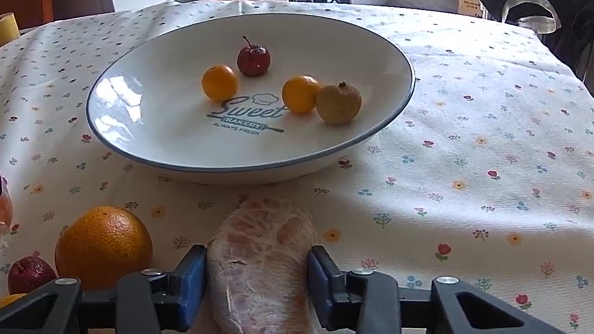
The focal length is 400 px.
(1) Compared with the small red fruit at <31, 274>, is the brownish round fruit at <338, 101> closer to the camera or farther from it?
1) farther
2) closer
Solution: 1
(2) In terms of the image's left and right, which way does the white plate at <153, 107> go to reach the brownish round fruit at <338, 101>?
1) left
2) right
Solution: 2
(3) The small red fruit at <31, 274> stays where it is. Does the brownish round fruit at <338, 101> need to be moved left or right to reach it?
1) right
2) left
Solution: 2
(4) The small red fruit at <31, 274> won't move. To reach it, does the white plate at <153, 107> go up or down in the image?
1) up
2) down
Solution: 2
